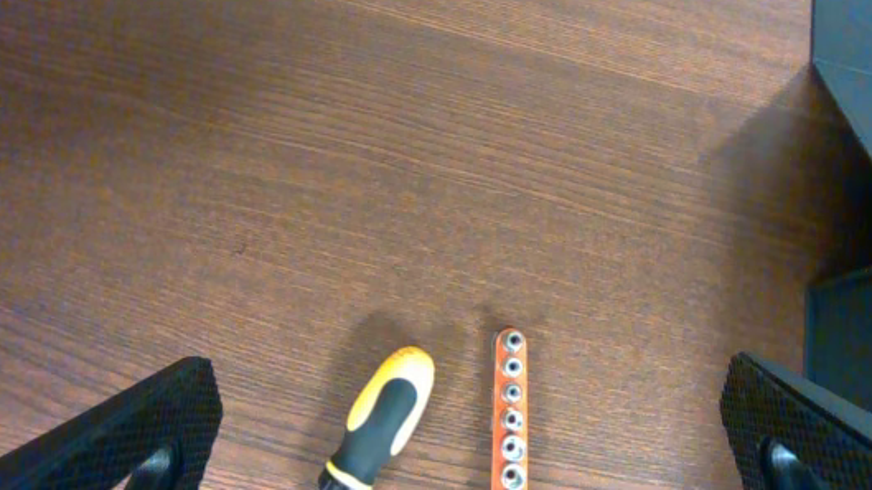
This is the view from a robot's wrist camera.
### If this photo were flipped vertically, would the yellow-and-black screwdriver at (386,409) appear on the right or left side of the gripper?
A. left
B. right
A

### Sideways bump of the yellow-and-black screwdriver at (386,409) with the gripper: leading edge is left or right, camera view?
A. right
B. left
B

